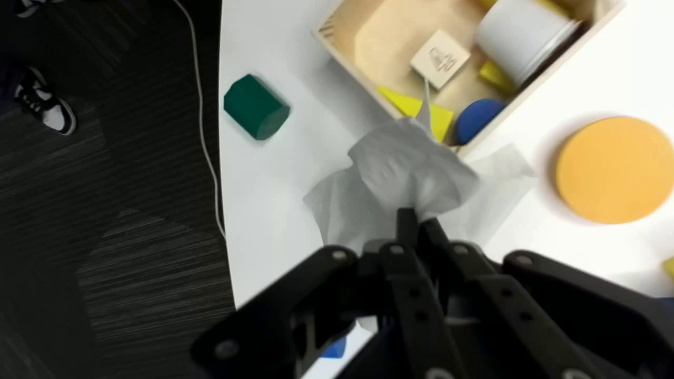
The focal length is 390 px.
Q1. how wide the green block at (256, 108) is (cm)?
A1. About 3.7 cm.

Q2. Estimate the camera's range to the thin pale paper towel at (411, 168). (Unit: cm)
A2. About 17.0 cm.

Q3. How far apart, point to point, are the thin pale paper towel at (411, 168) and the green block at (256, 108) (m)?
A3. About 0.169 m.

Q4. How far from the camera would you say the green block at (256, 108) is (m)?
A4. About 0.299 m.

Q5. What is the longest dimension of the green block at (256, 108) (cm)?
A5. About 5.2 cm.

